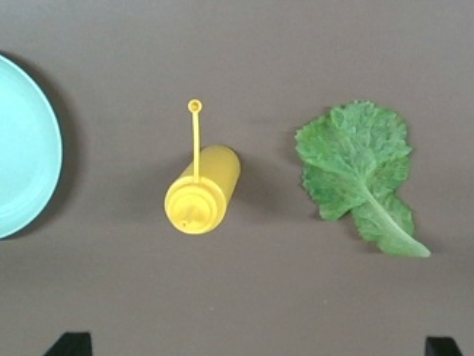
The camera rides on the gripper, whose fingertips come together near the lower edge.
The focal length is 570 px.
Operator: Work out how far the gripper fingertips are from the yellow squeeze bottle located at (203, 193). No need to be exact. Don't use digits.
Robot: Twenty-seven centimetres
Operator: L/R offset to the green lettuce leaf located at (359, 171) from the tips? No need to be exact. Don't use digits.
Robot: Seven centimetres to the right
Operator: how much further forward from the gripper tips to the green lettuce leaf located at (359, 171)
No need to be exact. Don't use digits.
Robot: Thirty-nine centimetres
